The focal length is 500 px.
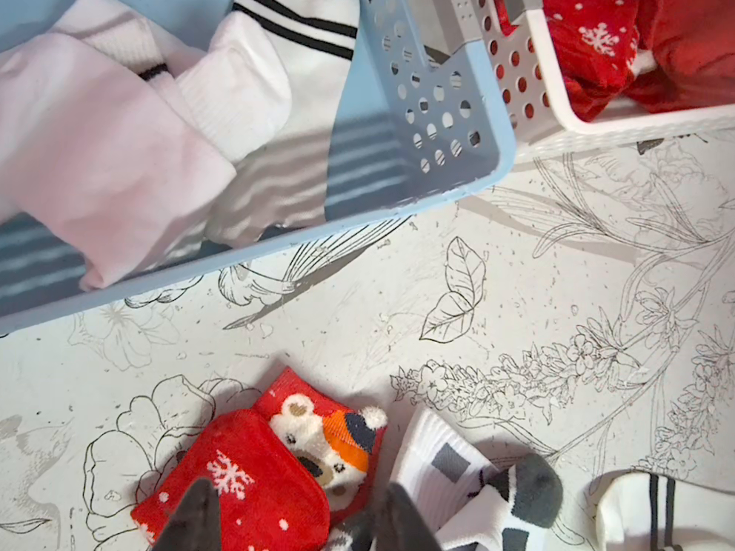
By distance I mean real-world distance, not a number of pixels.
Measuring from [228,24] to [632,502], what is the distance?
36.1cm

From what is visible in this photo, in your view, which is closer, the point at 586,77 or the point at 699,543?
the point at 586,77

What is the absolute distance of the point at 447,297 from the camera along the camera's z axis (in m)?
0.323

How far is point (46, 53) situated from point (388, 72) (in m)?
0.191

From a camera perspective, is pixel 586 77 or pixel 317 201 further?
pixel 586 77

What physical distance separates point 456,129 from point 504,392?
0.157m

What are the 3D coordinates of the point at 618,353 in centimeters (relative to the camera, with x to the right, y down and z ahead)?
(16.3, 4.6, 36.4)

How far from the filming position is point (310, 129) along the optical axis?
0.290 m

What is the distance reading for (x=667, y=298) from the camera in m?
0.384

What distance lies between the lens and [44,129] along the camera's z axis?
222 mm

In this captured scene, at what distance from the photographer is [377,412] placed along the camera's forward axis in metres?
0.287

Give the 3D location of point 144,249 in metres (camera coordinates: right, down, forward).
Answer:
(-0.092, -0.010, 0.194)

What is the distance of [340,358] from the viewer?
29.5cm

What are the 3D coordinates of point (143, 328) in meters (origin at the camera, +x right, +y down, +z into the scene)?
(-0.121, 0.026, 0.257)

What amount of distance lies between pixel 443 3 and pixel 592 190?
18.5 centimetres

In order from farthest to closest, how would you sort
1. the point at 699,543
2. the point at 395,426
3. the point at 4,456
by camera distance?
the point at 699,543 → the point at 395,426 → the point at 4,456

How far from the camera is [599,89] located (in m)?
0.329

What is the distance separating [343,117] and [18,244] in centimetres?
19.3

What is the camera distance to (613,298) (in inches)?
14.45

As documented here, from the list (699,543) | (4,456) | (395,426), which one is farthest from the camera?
(699,543)

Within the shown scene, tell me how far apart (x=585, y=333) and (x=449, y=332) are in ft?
0.325

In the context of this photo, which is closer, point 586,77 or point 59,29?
point 59,29

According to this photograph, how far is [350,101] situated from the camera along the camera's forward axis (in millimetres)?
306
